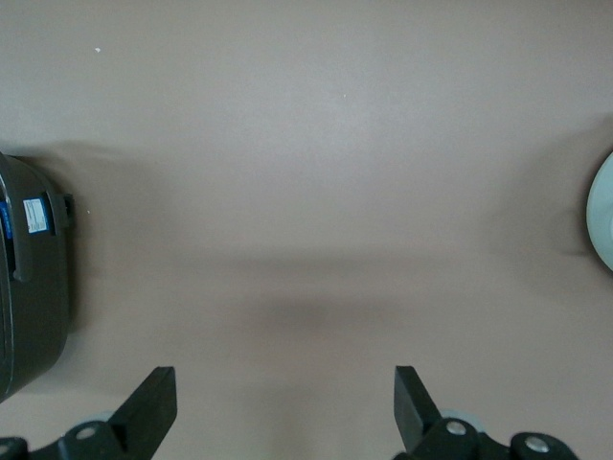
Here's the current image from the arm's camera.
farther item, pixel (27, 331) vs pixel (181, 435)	pixel (181, 435)
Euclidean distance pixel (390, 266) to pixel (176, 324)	358 mm
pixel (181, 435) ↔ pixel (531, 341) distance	603 mm
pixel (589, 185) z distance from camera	535 mm
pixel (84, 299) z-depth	609 mm
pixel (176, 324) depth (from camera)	608 mm
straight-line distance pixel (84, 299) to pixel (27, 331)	121 mm
